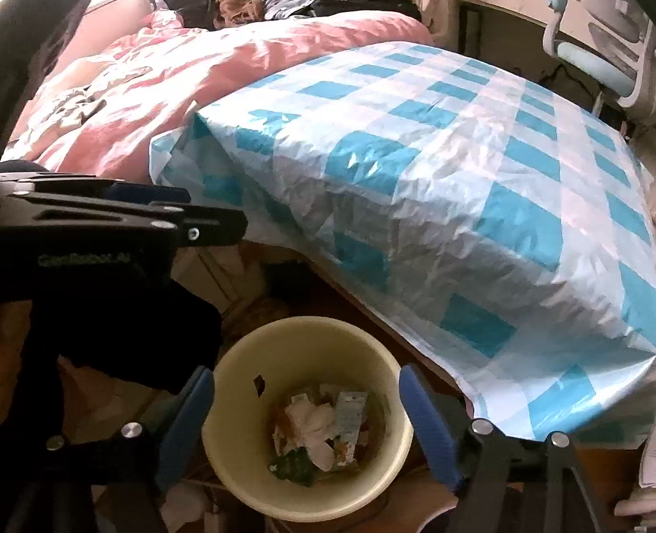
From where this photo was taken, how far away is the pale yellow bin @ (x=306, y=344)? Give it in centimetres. Roughly 35.1 centimetres.
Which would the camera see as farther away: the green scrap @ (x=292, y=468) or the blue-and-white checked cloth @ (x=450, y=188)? The green scrap.
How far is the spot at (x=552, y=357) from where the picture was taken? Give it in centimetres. Roughly 15.9 centimetres.
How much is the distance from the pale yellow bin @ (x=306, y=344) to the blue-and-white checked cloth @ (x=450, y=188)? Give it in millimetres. Roughly 253 millimetres.
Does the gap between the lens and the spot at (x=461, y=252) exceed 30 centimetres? Nope.
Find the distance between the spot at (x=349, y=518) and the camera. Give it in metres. Roughly 0.328 metres.
